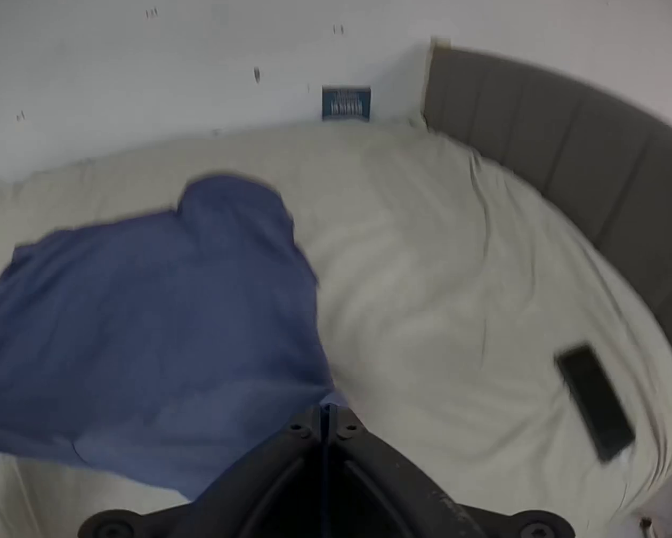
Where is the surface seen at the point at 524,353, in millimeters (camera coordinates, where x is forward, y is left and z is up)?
(306, -225, -99)

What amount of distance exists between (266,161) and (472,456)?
2.193 feet

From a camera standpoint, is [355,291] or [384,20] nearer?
[355,291]

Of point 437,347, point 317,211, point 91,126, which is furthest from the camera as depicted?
point 91,126

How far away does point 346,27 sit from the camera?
0.802 metres

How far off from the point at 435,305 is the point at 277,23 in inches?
38.23

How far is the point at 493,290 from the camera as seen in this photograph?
1.220 ft

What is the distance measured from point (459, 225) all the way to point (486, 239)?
5.3 centimetres

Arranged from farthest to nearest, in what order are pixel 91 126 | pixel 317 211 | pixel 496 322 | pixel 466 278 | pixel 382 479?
pixel 91 126
pixel 317 211
pixel 466 278
pixel 496 322
pixel 382 479

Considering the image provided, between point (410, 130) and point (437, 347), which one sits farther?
point (410, 130)

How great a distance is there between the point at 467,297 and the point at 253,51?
3.165ft

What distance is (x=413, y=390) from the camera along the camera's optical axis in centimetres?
28.0

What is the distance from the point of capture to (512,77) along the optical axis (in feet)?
1.684

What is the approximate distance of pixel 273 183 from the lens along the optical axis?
1.872ft

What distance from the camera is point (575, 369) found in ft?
0.921

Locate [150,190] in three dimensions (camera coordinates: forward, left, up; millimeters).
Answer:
(571, 408, 176)

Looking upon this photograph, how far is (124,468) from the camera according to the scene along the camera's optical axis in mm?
178

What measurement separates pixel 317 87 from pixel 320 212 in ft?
2.268

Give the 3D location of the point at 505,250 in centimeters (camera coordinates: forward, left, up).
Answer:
(42.3, -26.4, 2.9)

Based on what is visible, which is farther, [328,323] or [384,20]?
[384,20]

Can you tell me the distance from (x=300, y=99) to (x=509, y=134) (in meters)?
0.697

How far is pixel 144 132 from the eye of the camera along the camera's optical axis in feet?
2.850

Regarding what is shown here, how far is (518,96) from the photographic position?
20.23 inches
